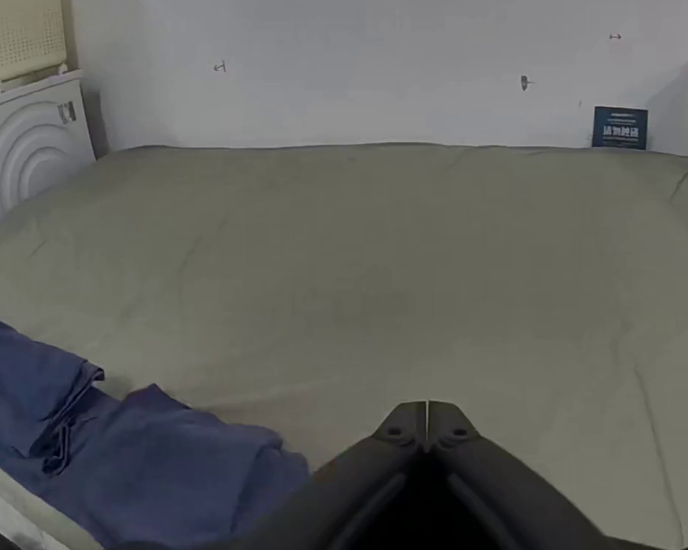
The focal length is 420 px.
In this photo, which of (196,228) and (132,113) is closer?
(196,228)

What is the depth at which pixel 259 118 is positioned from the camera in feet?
4.30

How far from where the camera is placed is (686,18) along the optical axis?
759 mm

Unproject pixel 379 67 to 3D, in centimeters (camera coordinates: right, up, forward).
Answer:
(8.8, 60.2, 112.5)

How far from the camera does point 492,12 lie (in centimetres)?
95.0

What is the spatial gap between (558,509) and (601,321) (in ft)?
1.47

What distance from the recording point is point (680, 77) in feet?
2.81

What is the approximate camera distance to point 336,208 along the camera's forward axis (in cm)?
77.6

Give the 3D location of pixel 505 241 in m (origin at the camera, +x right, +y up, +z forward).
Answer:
(0.247, 0.049, 0.610)

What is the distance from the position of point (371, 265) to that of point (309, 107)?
83.8cm

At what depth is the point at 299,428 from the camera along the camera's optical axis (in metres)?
0.38

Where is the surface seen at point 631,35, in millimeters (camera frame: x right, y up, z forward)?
(789, 673, 852)

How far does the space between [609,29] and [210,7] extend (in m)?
1.24

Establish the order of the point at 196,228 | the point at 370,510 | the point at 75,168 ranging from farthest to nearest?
the point at 75,168
the point at 196,228
the point at 370,510

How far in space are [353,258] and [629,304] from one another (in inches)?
15.16

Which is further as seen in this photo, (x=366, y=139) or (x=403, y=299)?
(x=366, y=139)

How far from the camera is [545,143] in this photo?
1099 mm

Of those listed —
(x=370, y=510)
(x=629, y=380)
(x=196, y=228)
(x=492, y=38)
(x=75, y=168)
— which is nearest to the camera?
(x=370, y=510)

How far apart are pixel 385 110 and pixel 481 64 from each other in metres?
0.32

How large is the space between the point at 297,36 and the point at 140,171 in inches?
24.27

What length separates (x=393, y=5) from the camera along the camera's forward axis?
3.337 ft

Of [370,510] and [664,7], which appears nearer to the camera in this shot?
[370,510]

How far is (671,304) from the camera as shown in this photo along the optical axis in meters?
0.42
